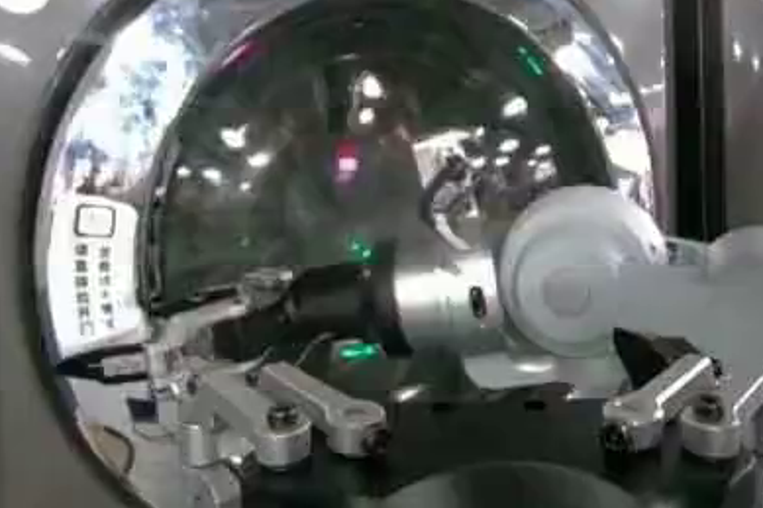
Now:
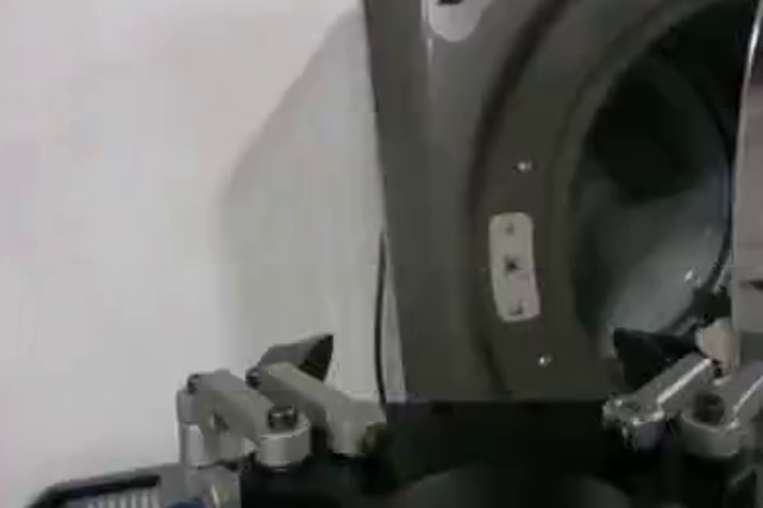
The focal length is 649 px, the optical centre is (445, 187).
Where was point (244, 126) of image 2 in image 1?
out of view
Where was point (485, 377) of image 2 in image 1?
[34, 380]
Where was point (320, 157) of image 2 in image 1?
out of view
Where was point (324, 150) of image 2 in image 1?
hidden
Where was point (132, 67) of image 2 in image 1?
out of view
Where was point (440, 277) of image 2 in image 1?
out of view
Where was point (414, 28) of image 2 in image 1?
out of view
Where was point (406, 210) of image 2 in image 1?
out of view
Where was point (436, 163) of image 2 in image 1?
out of view
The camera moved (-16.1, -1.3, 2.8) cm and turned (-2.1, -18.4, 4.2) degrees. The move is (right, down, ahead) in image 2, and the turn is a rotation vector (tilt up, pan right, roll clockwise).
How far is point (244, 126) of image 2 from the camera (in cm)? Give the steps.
In image 1: out of view, so can't triangulate
Estimated depth ≈ 136.1 cm
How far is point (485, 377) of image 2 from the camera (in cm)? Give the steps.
In image 1: (34, 380)
Lens distortion: small
With the camera's turn undone = (34, 380) rotated by (2.1, 18.4, -4.2) degrees = (298, 350)
Disparity in x = 298 − 485 = -187 px
Pixels from centre = 298 − 445 = -147 px
Depth = (focal length × move right − pixels from centre × move ahead) / disparity = (649 × (-16.1) − (-147) × 2.8) / (-187) = (-10448.9 − (-411.6)) / (-187) = -10037.3 / (-187) = 53.7 cm
